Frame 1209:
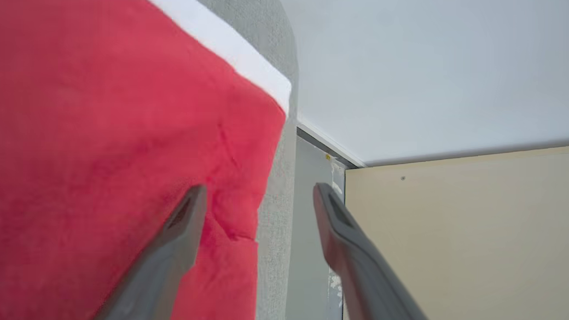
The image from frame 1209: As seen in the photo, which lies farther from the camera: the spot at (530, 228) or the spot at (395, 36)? The spot at (530, 228)
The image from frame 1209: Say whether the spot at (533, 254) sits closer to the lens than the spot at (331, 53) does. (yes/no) No
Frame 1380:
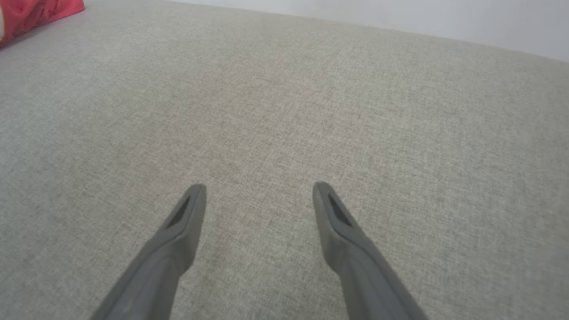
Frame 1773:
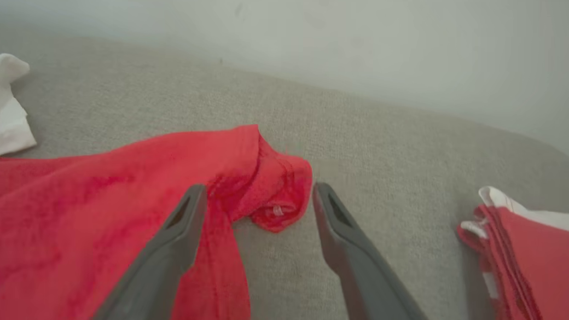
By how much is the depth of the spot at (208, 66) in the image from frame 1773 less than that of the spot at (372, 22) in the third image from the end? 11.9 cm
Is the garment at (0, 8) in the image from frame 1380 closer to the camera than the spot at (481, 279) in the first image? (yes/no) Yes
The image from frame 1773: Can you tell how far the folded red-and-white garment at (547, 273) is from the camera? 15.3 cm
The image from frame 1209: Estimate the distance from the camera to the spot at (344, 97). 60.0 cm
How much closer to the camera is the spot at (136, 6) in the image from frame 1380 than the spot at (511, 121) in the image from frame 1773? 7.6 cm
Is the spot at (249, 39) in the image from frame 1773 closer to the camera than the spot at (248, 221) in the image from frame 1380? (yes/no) No
